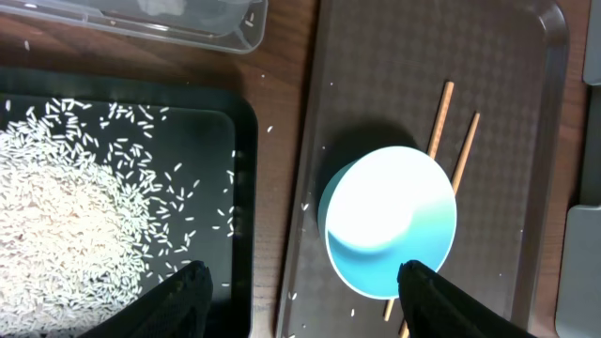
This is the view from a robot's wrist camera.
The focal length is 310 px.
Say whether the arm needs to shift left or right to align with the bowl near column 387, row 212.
Right.
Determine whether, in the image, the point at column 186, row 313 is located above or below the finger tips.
Below.
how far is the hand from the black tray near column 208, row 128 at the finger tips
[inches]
6.5 in.
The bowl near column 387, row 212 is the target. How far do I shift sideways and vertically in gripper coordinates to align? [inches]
3.1 in to the right / 3.4 in down.
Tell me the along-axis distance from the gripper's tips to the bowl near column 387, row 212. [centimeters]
16.5 cm.
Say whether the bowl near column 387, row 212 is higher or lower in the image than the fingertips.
Higher.
